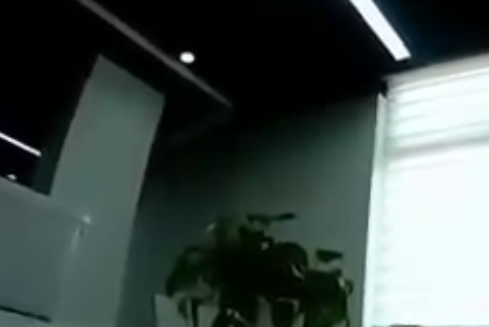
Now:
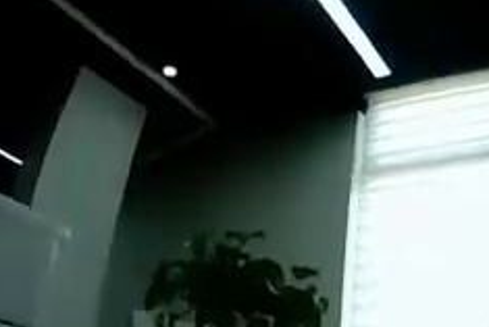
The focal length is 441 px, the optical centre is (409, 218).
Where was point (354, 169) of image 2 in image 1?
[376, 151]
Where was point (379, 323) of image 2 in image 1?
[401, 304]
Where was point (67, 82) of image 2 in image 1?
[83, 72]
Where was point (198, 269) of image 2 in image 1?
[221, 254]
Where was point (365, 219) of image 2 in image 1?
[388, 201]
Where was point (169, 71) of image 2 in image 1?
[186, 58]
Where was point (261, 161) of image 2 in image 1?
[282, 144]
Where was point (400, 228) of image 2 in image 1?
[423, 209]
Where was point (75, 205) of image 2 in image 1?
[96, 193]
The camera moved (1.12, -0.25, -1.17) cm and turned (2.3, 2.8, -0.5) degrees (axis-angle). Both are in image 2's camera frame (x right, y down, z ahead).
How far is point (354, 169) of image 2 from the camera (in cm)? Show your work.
In image 1: (376, 151)
Lens distortion: small
Corrected for the turn = (376, 151) rotated by (-2.3, -2.8, 0.5) degrees = (355, 168)
Shift in x = 355 - 354 = 1 px, too small to triangulate
Depth by eye ~ 289.3 cm
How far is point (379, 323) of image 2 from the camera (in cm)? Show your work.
In image 1: (401, 304)
Lens distortion: small
Corrected for the turn = (401, 304) rotated by (-2.3, -2.8, 0.5) degrees = (378, 323)
Shift in x = 378 - 379 = -1 px, too small to triangulate
Depth by eye ~ 249.7 cm
